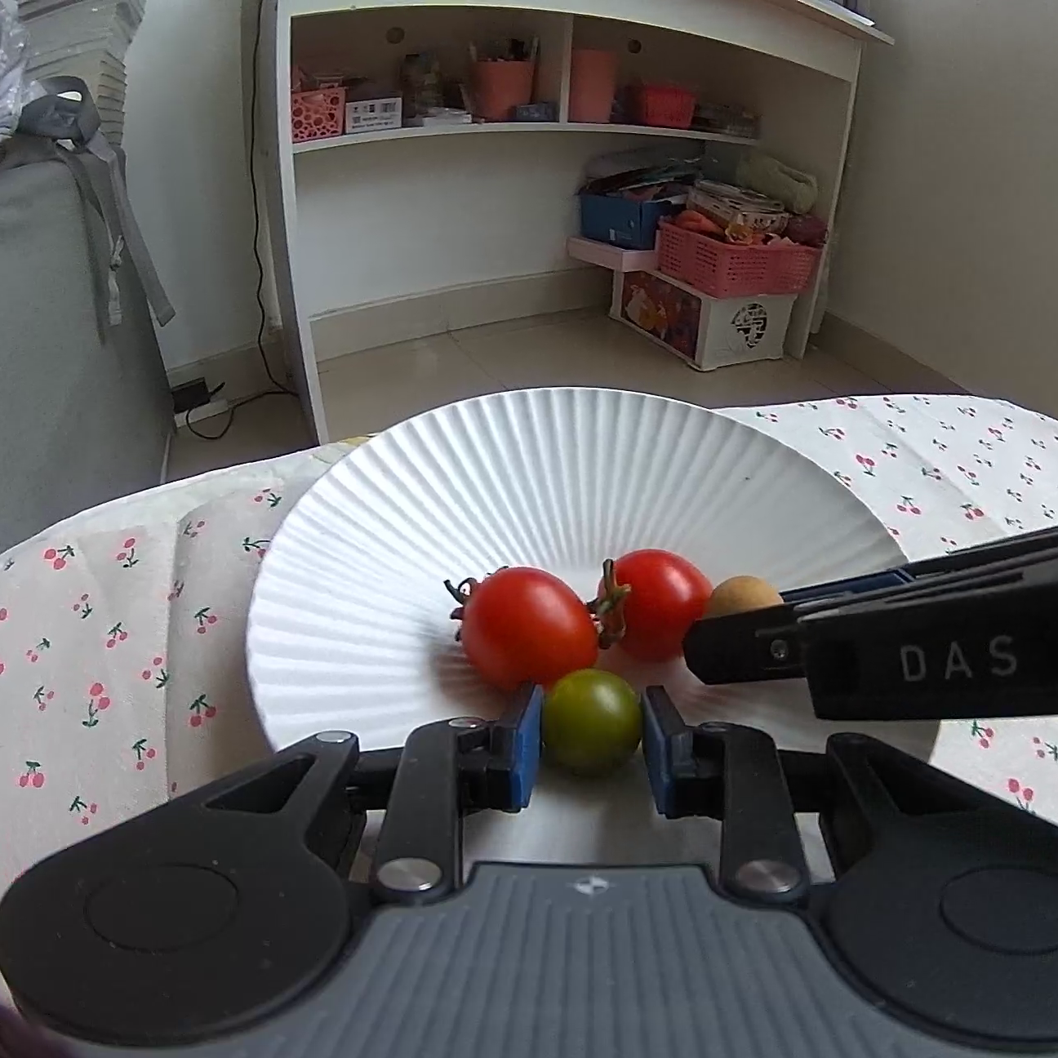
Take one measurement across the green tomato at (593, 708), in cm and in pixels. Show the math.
Actual span ≈ 2.7 cm
Endpoints: (590, 776), (595, 668)
Apparent span = sqrt((595 - 590)^2 + (776 - 668)^2) = 108 px
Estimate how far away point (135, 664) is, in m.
0.181
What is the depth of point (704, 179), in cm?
106.2
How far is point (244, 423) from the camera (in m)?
0.890
